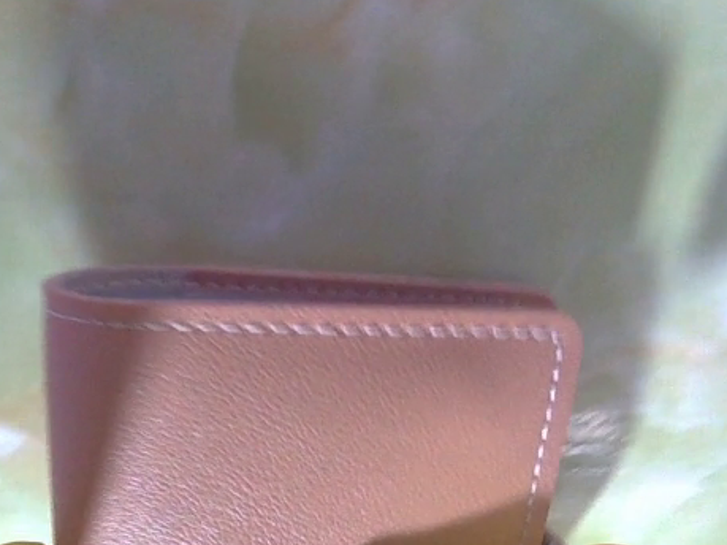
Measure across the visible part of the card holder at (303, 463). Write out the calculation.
Actual size ≈ 6.7 cm
Edges: (54, 495), (550, 495)
Size in the image = 550 − 54 = 496 px
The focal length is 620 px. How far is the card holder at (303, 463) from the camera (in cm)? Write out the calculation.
Distance = focal length × actual size / size in the image = 620 × 6.7 / 496 = 8.4 cm
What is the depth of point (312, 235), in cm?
9.6
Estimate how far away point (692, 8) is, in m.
0.089
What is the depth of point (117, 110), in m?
0.090
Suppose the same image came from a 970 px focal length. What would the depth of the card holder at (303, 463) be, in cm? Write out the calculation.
Distance = focal length × actual size / size in the image = 970 × 6.7 / 496 = 13.1 cm
